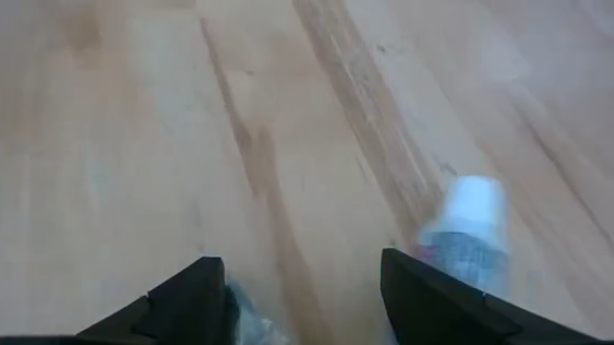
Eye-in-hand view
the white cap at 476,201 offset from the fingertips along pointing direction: 0.020 meters
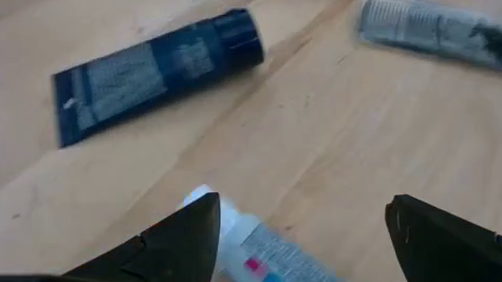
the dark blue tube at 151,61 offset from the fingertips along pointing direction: 0.078 meters
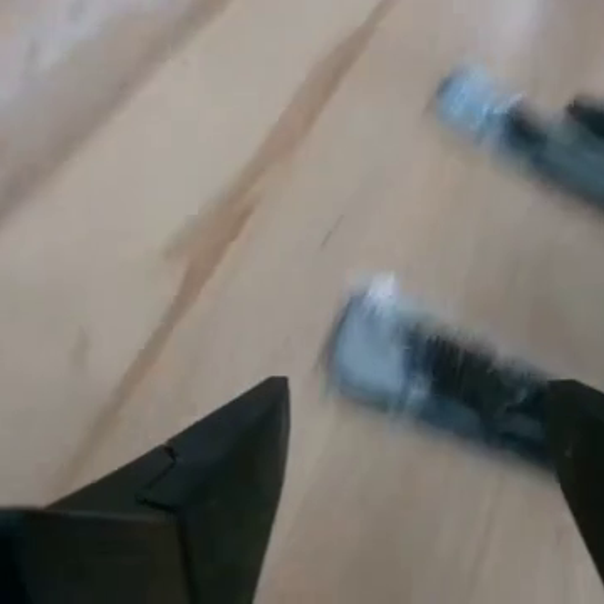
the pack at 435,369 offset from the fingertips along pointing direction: 0.044 meters
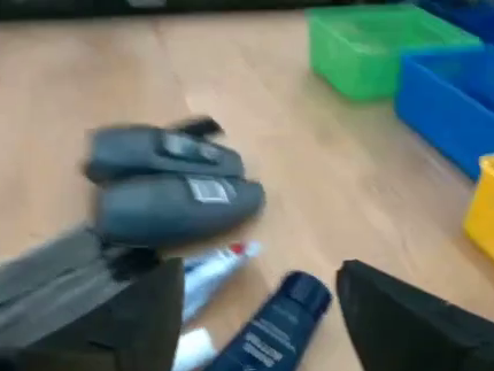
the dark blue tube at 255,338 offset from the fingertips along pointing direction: 0.055 meters
